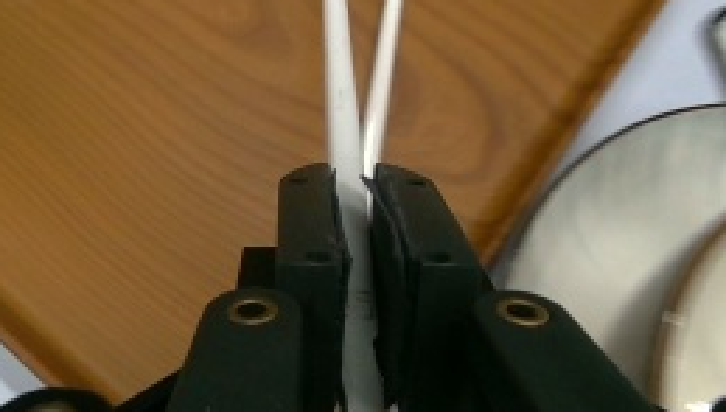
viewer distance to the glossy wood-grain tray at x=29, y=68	0.179 m.
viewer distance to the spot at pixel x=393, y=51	0.203 m.
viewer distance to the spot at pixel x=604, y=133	0.209 m.
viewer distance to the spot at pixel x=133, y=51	0.188 m.
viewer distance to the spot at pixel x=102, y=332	0.152 m.
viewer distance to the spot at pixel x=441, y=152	0.191 m.
